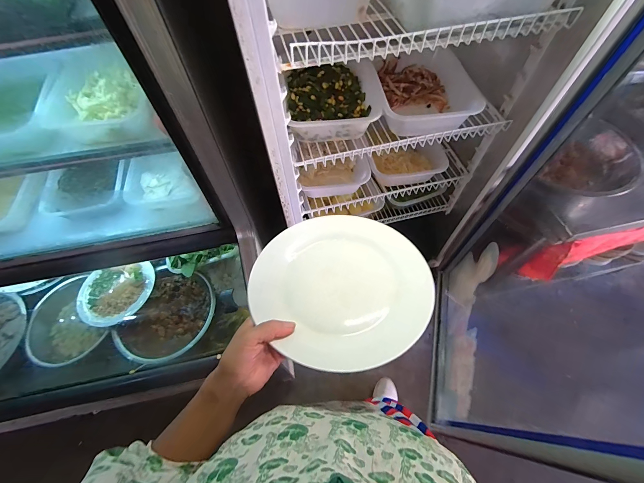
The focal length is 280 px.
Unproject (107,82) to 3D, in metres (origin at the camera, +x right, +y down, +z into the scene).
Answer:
(-0.480, -0.357, 0.631)

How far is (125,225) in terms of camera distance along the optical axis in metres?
0.780

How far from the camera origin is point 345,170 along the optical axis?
85.9 cm

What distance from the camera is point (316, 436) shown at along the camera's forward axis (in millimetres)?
276

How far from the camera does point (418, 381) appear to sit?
1.250m

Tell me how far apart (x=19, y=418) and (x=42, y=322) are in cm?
34.1

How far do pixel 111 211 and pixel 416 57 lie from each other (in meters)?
0.926

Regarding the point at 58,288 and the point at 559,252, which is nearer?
the point at 559,252

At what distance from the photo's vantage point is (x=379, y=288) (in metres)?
0.394

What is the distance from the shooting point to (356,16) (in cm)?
49.0

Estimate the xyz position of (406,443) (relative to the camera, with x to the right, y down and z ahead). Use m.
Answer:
(0.085, 0.201, 0.280)

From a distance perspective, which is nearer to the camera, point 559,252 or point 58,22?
point 58,22

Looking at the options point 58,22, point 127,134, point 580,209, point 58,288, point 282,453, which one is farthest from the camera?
point 58,288

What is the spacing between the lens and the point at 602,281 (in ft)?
4.611

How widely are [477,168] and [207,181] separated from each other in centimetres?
73.1

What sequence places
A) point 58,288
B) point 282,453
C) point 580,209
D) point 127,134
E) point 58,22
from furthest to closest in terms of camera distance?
point 58,288 → point 580,209 → point 127,134 → point 58,22 → point 282,453

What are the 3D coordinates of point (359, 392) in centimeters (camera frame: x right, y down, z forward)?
(16.5, 67.4, 125.1)

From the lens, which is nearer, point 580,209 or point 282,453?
point 282,453

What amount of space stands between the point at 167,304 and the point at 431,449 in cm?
98.8

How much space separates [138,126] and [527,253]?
1138 millimetres

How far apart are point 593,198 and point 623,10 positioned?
47.0 centimetres

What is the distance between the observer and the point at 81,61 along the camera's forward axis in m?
0.638

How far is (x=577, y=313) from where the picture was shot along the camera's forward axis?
4.688ft
